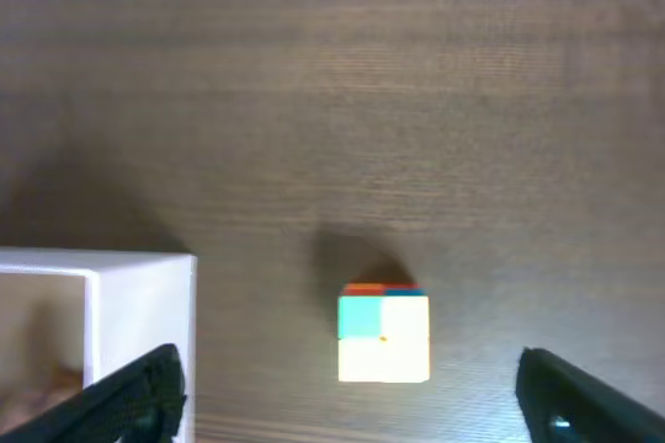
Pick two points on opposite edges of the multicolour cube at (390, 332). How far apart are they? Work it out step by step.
True size: about 5.1 cm
Opposite edges: (339, 332), (427, 332)
Size in pixels = 427 - 339 = 88 px
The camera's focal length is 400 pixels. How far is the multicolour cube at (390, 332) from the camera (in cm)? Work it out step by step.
Depth = focal length * true size / size in pixels = 400 * 5.1 / 88 = 23.2 cm
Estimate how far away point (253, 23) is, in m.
0.29
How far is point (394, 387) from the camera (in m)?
0.28
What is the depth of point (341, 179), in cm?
28.4
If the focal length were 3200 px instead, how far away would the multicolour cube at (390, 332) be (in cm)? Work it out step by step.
Depth = focal length * true size / size in pixels = 3200 * 5.1 / 88 = 185.5 cm
